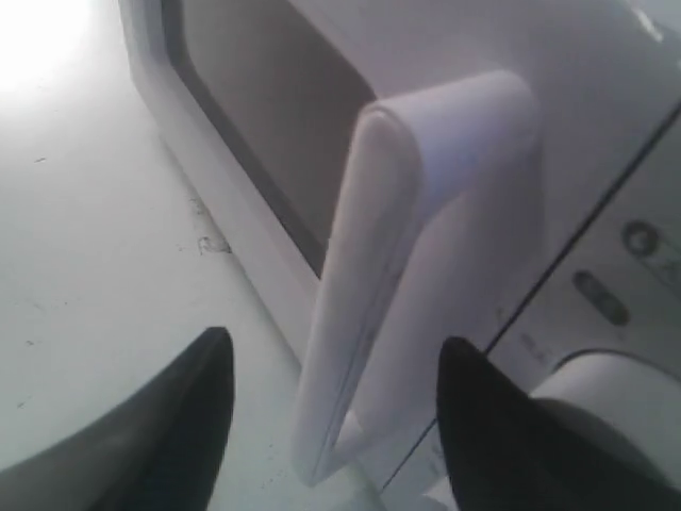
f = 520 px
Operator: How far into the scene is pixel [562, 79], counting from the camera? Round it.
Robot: Approximately 9 centimeters.
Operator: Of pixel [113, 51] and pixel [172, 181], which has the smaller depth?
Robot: Pixel [172, 181].
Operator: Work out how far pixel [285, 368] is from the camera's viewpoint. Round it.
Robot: Approximately 30 centimeters.
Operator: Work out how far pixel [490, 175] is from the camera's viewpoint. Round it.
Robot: Approximately 10 centimeters.
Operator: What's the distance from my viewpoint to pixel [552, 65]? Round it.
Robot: Approximately 9 centimeters.
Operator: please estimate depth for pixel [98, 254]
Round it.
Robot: Approximately 33 centimeters.
